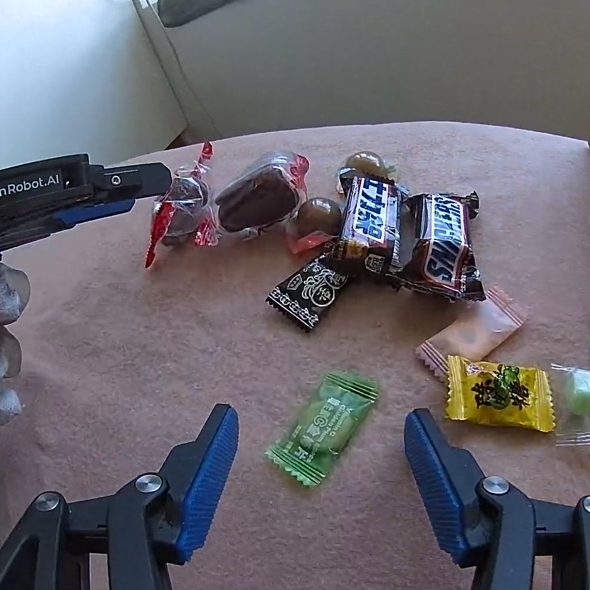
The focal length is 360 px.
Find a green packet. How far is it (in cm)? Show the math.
Position in the image: (346, 397)
Edge pixels: (289, 473), (363, 377)
Apparent size = √((363 − 289)² + (473 − 377)²) = 121 px
True size ≈ 4.8 cm
Depth = focal length × true size / apparent size = 360 × 4.8 / 121 = 14.3 cm
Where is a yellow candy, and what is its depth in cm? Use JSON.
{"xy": [486, 392], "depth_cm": 11.9}
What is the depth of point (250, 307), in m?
0.179
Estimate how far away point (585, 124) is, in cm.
46.4
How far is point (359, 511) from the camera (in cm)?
11.2
